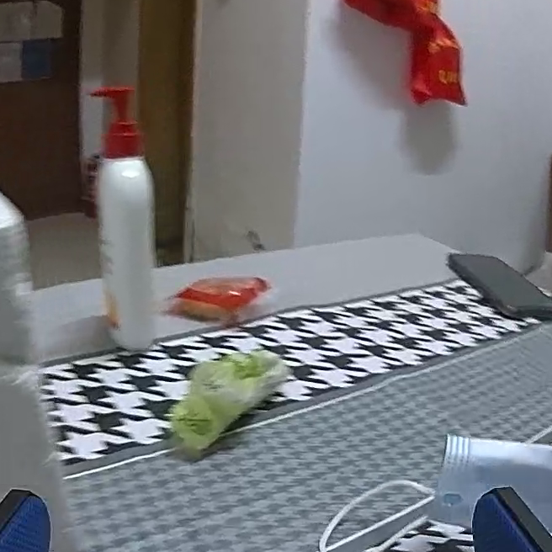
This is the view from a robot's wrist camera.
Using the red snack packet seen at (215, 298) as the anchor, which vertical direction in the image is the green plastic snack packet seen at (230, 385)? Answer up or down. Down
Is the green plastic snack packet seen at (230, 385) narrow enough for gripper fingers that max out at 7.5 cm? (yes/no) Yes
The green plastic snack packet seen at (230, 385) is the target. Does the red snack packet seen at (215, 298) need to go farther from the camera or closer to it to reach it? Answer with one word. Closer
